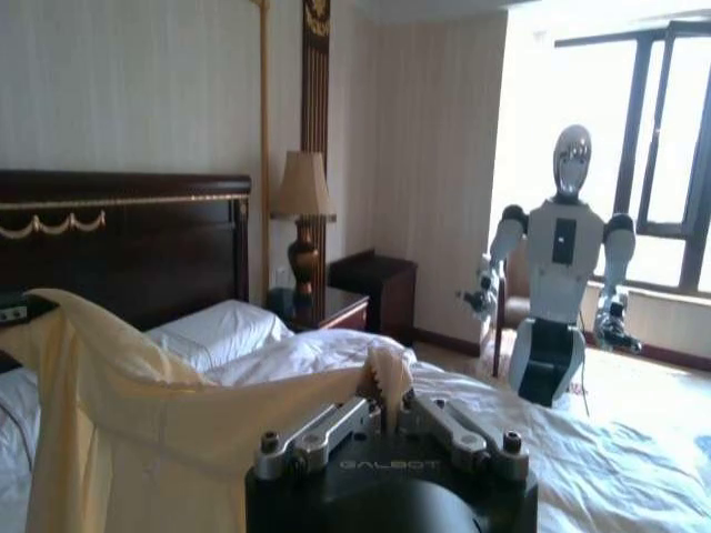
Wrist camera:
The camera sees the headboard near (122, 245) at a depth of 1.57 m.
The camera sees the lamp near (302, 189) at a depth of 2.24 m.
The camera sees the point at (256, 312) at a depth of 1.89 m.
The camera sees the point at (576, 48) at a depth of 3.73 m.
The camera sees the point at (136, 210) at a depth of 1.60 m.
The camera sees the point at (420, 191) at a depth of 3.48 m.
